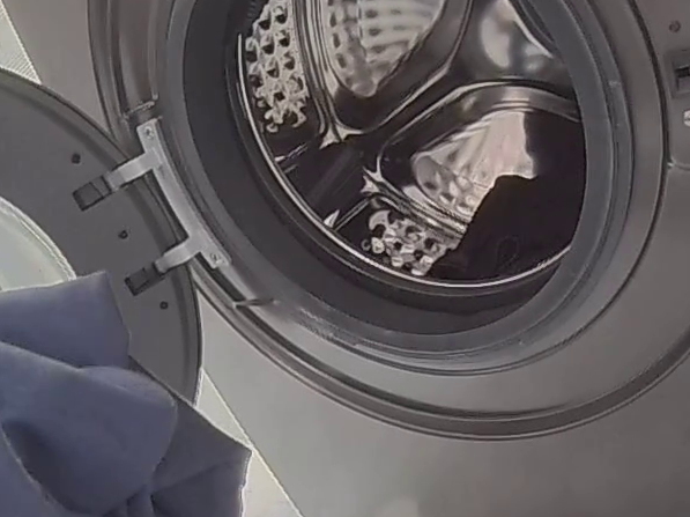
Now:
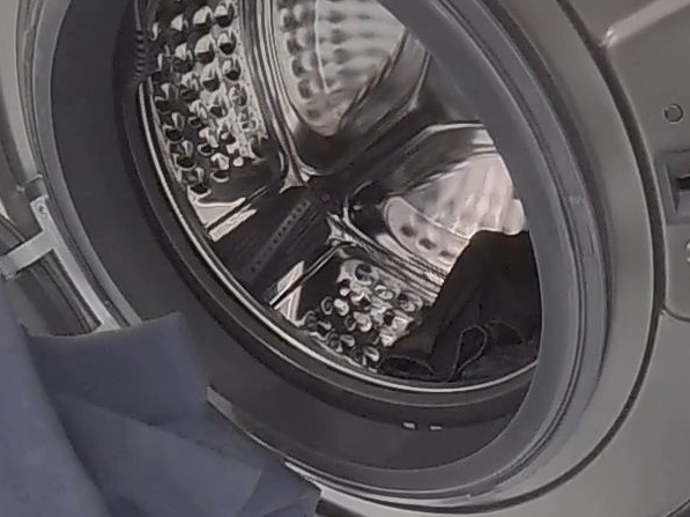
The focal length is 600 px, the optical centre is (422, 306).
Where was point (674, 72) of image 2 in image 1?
[674, 3]
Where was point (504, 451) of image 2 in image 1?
[551, 296]
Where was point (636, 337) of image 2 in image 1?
[651, 184]
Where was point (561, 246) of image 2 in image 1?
[601, 115]
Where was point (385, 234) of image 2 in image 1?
[412, 186]
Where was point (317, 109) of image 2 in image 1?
[354, 76]
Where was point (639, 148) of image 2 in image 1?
[652, 49]
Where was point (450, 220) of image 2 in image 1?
[469, 175]
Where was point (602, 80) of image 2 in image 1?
[629, 8]
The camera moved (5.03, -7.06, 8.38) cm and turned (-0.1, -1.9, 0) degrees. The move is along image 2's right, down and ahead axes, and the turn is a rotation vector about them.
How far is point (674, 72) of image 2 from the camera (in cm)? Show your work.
In image 1: (674, 3)
Lens distortion: too large to triangulate
Estimated depth ≈ 14.1 cm
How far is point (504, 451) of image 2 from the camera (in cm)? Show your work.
In image 1: (551, 296)
Lens distortion: small
With the camera's turn undone = (551, 296) rotated by (0.1, 1.9, 0) degrees = (572, 295)
Disparity in y = 295 - 451 = -156 px
Pixels from centre = 295 - 306 = -11 px
Depth = (focal length * move down - pixels from centre * move ahead) / disparity = (600 * (-7.06) - (-11) * 8.38) / (-156) = (-4236 - (-92.18)) / (-156) = -4143.82 / (-156) = 26.6 cm
